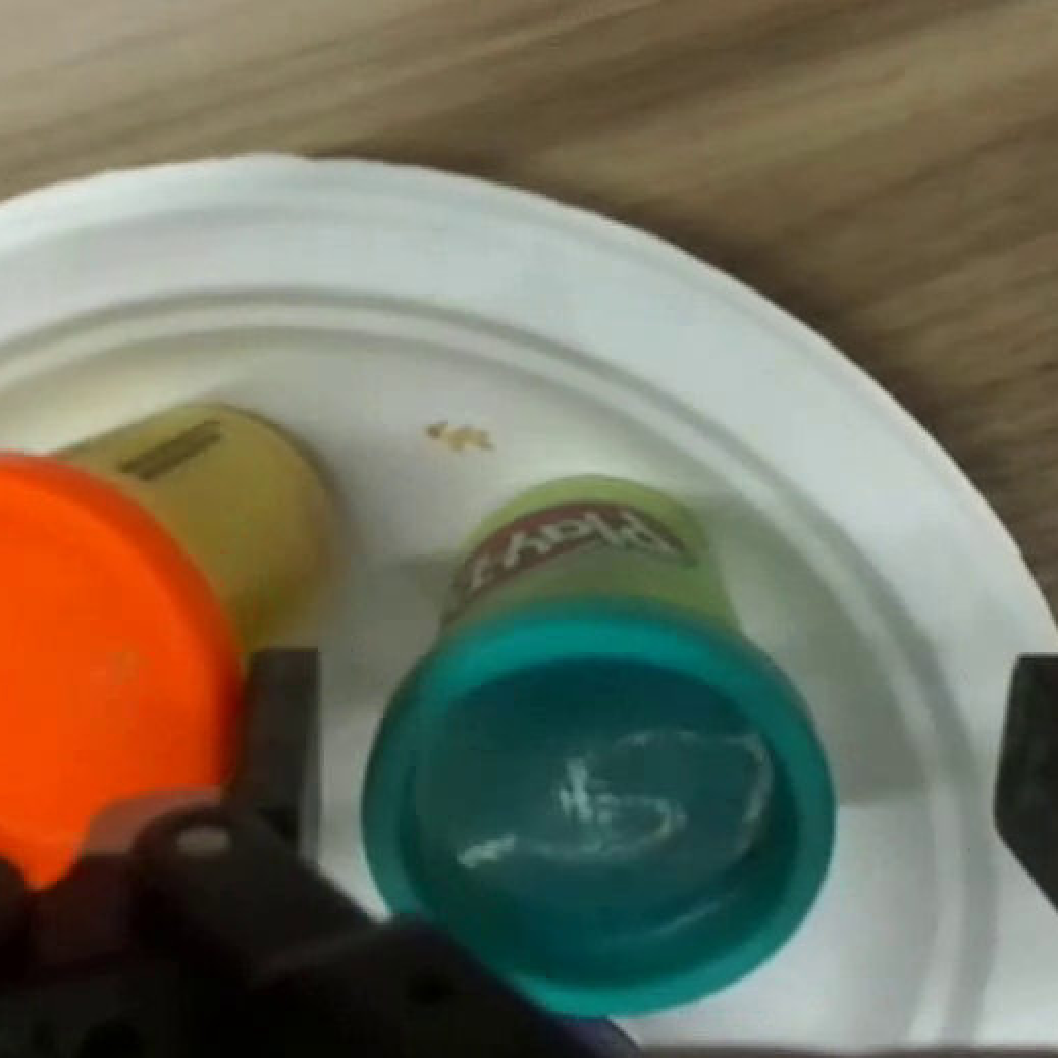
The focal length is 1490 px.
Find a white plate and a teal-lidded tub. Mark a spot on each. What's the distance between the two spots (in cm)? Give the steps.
White plate: pixel (384, 231), depth ≈ 17.4 cm
Teal-lidded tub: pixel (598, 812), depth ≈ 16.0 cm
Offset in the image plane ≈ 6.9 cm
Depth offset = 17.4 − 16.0 = 1.4 cm
Total distance = √(offset in the image plane² + depth offset²) = √(6.9² + 1.4²) = 7.0 cm
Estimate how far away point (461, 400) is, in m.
0.194
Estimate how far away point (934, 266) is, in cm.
18.8
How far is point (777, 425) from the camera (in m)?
0.180
